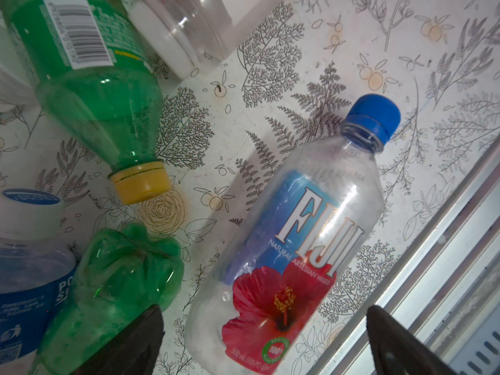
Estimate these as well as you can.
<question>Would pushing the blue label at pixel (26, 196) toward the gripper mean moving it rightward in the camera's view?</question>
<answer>yes</answer>
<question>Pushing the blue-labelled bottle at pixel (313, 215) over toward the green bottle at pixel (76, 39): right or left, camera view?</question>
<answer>left</answer>
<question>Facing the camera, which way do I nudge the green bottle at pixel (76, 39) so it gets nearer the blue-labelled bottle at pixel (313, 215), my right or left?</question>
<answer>left</answer>
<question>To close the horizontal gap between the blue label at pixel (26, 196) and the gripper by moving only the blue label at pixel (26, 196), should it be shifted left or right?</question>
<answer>right</answer>
